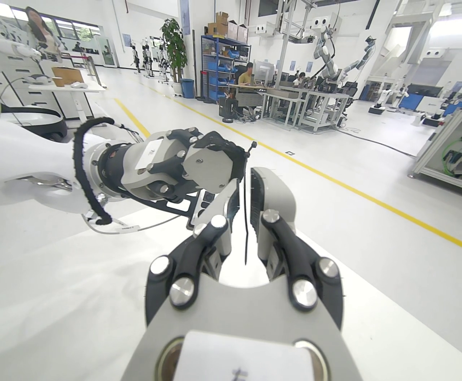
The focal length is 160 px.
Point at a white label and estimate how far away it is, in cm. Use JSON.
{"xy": [209, 356], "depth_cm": 4.2}
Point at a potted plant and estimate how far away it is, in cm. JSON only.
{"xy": [172, 33], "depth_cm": 438.5}
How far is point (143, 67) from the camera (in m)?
6.218
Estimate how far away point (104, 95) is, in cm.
416.3
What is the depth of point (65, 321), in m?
0.240
